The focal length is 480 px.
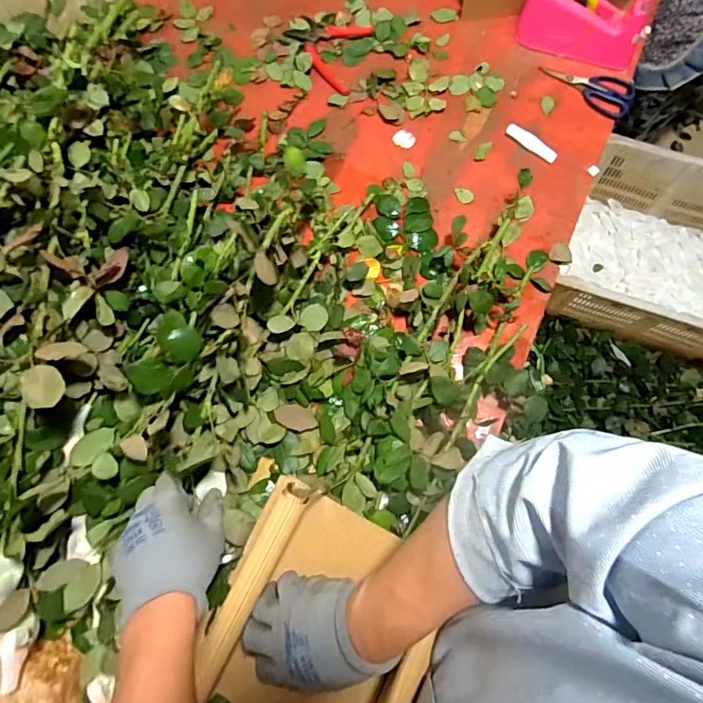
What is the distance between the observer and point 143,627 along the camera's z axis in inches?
17.26

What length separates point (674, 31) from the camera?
0.959 metres

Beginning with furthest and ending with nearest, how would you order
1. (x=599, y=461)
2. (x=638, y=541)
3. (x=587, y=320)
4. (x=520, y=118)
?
(x=587, y=320)
(x=520, y=118)
(x=599, y=461)
(x=638, y=541)

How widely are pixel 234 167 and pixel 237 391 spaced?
1.119 ft

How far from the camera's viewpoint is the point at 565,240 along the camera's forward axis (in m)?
0.686

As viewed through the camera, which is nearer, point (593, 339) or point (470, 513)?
point (470, 513)

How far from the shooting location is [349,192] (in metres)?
0.741

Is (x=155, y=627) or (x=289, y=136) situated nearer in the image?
(x=155, y=627)

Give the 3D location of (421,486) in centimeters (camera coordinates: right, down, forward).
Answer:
(8.2, 14.4, 55.1)

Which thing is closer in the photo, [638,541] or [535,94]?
[638,541]

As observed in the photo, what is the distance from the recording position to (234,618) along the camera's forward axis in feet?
1.544

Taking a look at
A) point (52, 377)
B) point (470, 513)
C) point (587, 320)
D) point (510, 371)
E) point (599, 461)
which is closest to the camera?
point (599, 461)

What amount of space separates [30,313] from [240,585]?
0.368 meters

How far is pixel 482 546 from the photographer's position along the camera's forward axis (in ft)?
1.153

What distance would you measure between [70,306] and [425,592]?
0.472 meters

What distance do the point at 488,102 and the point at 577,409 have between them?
926 mm

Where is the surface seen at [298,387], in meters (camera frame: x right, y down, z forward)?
(-0.064, 0.042, 0.661)

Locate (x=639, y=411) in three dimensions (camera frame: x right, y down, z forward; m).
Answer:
(0.823, 0.166, 1.321)

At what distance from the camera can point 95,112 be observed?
0.669 metres

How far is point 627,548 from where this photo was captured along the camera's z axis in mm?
245

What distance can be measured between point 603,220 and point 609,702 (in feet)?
4.990

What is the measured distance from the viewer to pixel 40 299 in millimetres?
564

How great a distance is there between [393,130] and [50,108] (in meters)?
0.463
